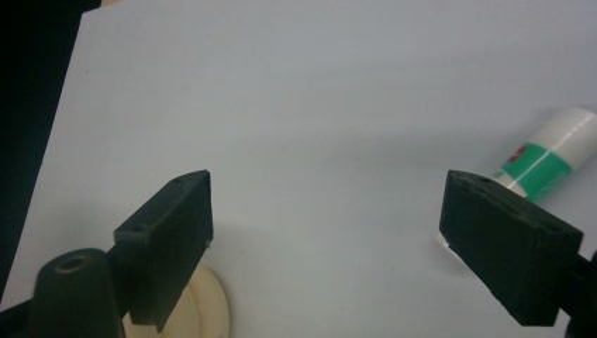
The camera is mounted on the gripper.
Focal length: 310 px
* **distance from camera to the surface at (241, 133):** 28 centimeters
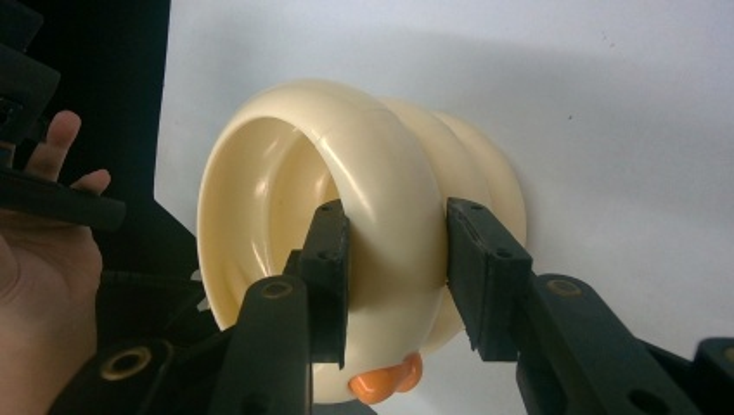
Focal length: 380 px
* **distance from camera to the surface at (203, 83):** 33 centimeters
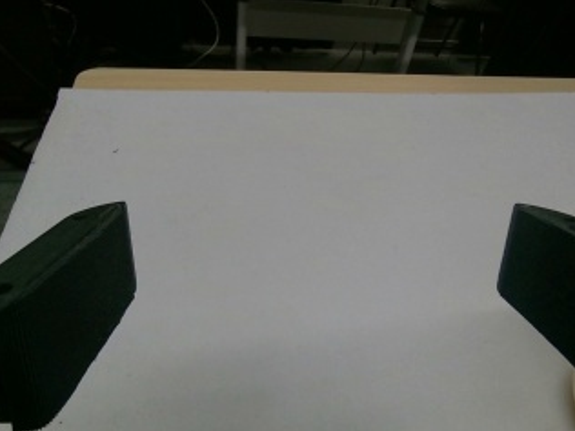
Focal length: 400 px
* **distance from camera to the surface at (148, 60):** 159 centimeters
